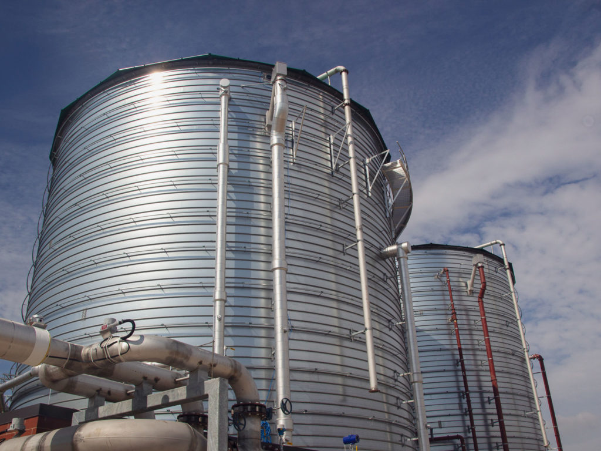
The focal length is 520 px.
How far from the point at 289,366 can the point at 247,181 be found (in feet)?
21.5

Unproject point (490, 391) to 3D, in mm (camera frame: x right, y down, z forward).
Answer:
(11081, 9647, 30266)

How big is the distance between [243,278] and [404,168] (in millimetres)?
10807

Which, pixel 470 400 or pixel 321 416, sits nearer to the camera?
pixel 321 416

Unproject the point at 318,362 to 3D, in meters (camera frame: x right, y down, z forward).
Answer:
(0.58, 4.28, 16.25)

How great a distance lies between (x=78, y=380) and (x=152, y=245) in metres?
6.06

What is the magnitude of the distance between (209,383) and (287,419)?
17.4 feet

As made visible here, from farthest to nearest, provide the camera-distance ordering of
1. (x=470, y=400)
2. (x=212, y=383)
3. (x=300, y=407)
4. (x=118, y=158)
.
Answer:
1. (x=470, y=400)
2. (x=118, y=158)
3. (x=300, y=407)
4. (x=212, y=383)

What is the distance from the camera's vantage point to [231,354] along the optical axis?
15.2m

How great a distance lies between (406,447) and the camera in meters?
18.2

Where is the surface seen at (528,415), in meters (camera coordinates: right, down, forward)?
(13.59, 11.31, 31.00)

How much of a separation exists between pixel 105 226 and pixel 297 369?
26.9 ft

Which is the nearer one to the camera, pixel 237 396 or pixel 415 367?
pixel 237 396

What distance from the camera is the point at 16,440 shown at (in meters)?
10.0

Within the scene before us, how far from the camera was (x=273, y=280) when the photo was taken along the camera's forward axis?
1661 cm

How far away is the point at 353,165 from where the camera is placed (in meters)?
20.2

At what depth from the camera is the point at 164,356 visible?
10.0 m

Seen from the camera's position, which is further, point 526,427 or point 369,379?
point 526,427

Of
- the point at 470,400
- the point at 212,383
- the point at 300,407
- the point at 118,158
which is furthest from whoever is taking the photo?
the point at 470,400

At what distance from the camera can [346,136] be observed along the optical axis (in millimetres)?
21266

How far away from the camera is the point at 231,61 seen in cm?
2055

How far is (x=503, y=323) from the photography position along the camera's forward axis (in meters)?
33.0

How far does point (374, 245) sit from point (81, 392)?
12.5m
